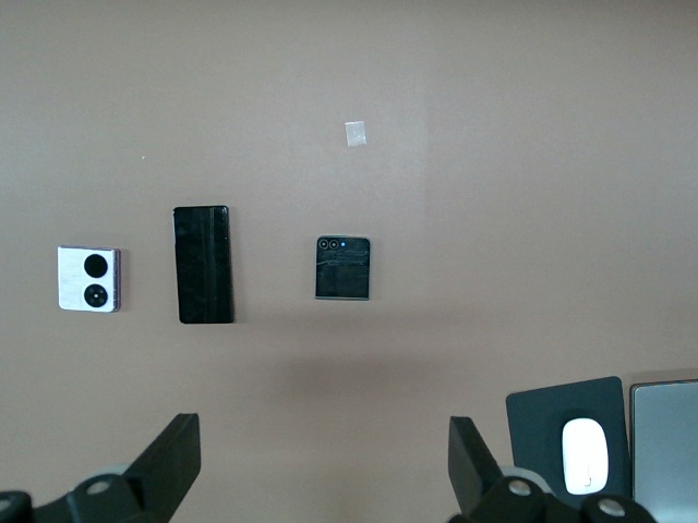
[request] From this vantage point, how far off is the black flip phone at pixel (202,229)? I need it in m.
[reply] 0.556
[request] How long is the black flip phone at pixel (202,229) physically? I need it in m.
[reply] 0.155
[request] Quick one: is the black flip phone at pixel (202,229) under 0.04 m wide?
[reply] No
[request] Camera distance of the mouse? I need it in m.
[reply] 0.575
